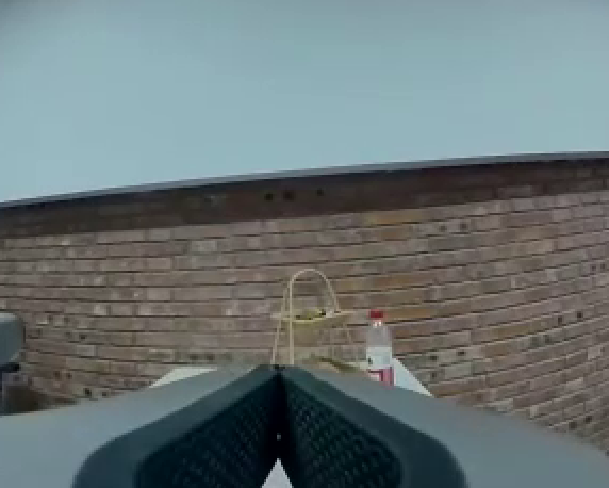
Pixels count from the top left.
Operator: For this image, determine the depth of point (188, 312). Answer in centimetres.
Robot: 115.3
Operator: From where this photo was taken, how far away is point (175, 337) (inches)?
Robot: 45.1
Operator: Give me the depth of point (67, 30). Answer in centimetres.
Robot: 113.6
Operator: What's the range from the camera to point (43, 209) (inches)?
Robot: 47.3
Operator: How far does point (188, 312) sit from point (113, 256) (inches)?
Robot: 15.3
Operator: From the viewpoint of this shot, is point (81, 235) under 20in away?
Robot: no
